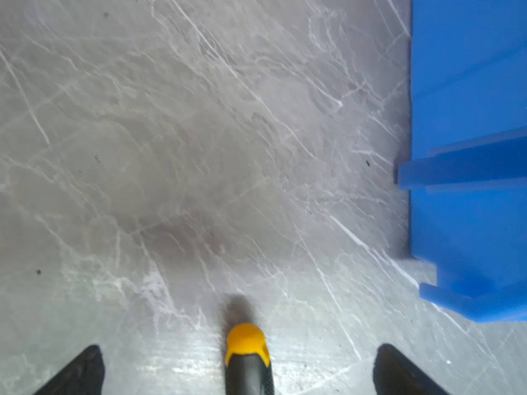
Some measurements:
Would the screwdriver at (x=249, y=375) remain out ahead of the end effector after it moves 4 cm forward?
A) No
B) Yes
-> A
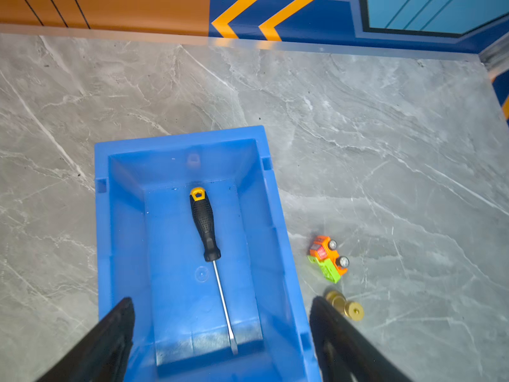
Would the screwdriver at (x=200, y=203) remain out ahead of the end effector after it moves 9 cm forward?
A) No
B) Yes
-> B
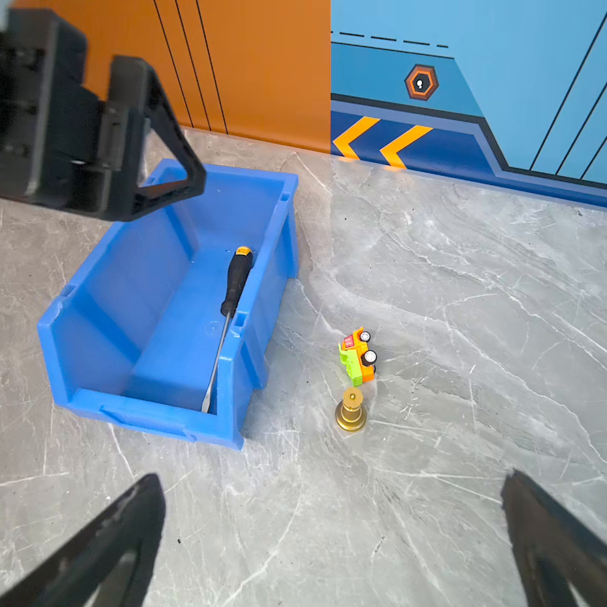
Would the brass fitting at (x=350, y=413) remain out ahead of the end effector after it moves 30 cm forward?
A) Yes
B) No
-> B
